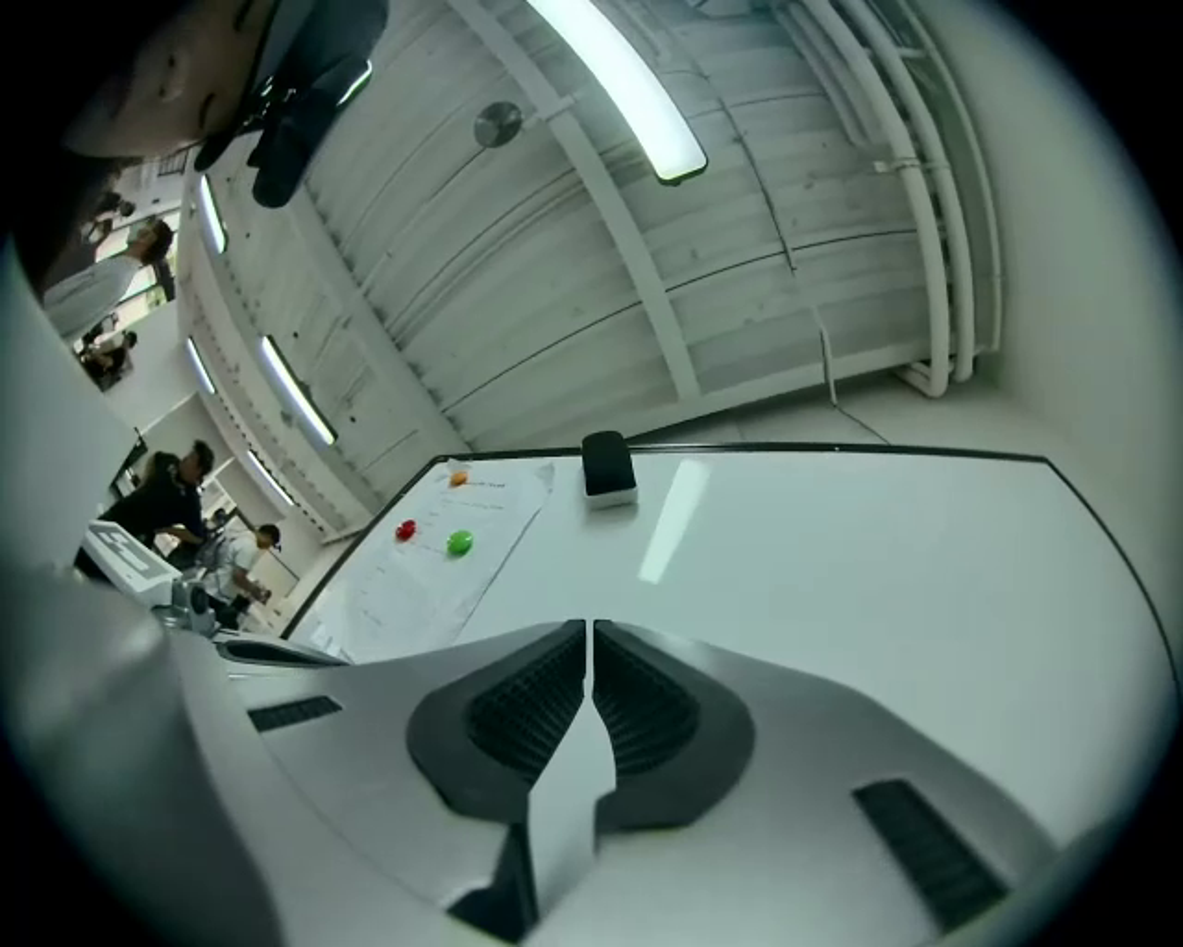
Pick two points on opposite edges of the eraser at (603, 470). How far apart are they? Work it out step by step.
Real span ≈ 5.2 cm
Opposite edges: (582, 472), (632, 468)
Span in the image = √((632 - 582)² + (472 - 468)²) = 50 px
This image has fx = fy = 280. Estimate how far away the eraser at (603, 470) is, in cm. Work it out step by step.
Depth = focal length · real span / span in the image = 280 · 5.2 / 50 = 29.1 cm
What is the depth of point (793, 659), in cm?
13.4
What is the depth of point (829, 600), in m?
0.156
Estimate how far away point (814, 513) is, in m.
0.222
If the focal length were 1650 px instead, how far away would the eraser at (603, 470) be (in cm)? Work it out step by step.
Depth = focal length · real span / span in the image = 1650 · 5.2 / 50 = 171.6 cm
